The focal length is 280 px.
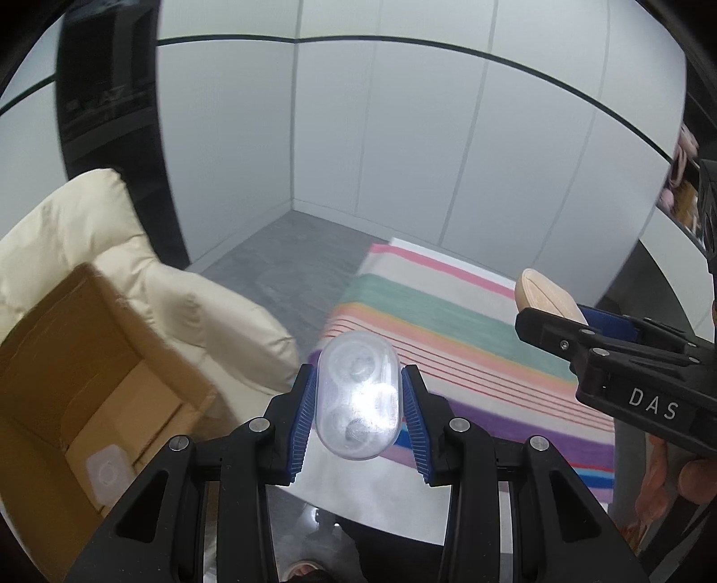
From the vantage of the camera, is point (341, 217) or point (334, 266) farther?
point (341, 217)

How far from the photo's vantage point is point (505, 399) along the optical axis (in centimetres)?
35.1

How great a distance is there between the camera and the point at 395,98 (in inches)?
36.45

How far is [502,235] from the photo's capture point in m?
1.099

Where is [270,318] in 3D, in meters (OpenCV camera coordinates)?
(-0.111, 0.020, 0.343)

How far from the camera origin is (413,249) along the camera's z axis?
58.8 cm

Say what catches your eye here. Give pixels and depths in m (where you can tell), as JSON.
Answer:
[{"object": "open cardboard box", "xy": [67, 341]}, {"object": "cream cushion", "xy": [179, 292], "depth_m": 0.347}, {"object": "clear oval case", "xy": [357, 395]}, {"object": "small translucent square container", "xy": [105, 471]}, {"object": "striped cloth", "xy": [471, 341], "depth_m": 0.423}]

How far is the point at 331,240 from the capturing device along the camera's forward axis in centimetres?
138.2

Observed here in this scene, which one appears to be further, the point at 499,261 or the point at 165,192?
the point at 499,261

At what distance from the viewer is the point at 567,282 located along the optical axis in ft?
3.429

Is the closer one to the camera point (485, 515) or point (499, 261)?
point (485, 515)

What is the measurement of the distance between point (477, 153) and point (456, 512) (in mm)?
1200

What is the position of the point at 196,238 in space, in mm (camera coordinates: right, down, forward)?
(-693, -280, 1025)

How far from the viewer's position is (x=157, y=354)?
218 millimetres

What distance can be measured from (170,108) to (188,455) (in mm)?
1074

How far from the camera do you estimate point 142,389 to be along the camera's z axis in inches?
12.82

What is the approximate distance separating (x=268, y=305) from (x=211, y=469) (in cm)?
102.9

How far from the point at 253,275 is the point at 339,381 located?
3.766ft
